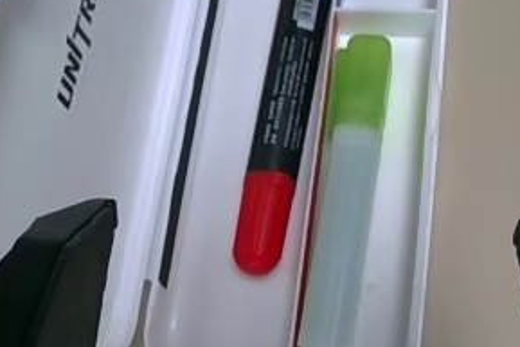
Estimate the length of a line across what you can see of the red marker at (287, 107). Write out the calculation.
Actual size ≈ 1.7 cm
Endpoints: (261, 103), (309, 112)
Size in the image = √((309 − 261)² + (112 − 103)²) = 49 px
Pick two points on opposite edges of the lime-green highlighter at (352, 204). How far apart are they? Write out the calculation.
Actual size ≈ 1.7 cm
Endpoints: (319, 201), (371, 207)
Size in the image = √((371 − 319)² + (207 − 201)²) = 52 px
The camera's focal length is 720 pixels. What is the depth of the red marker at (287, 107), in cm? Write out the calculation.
Depth = focal length × actual size / size in the image = 720 × 1.7 / 49 = 25.0 cm
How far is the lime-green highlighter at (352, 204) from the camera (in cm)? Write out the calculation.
Depth = focal length × actual size / size in the image = 720 × 1.7 / 52 = 23.5 cm
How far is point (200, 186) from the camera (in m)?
0.252
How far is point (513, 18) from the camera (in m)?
0.252
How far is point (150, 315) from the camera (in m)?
0.234
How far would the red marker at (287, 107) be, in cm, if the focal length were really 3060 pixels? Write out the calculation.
Depth = focal length × actual size / size in the image = 3060 × 1.7 / 49 = 106.2 cm
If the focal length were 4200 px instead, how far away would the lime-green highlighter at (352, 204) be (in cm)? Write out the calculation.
Depth = focal length × actual size / size in the image = 4200 × 1.7 / 52 = 137.3 cm
